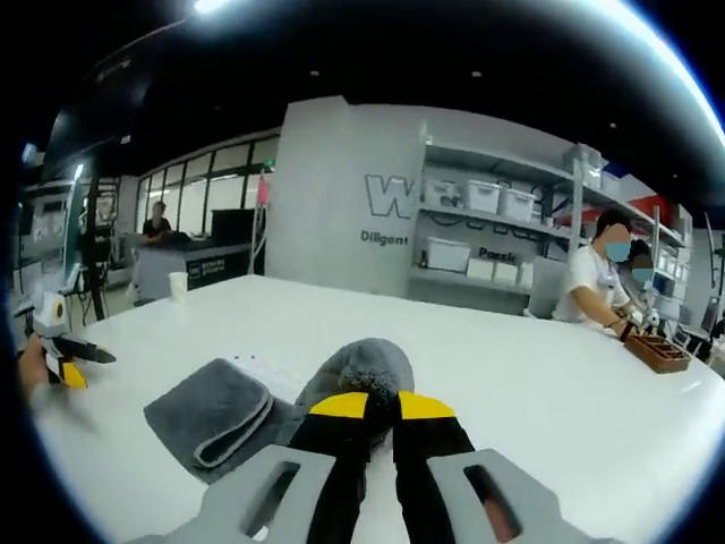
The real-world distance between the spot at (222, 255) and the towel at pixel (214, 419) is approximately 8.1 ft.
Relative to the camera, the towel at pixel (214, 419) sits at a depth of 0.7 ft.
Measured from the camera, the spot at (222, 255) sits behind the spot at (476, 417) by 6.1 ft.
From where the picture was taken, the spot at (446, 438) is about 0.2 ft away.
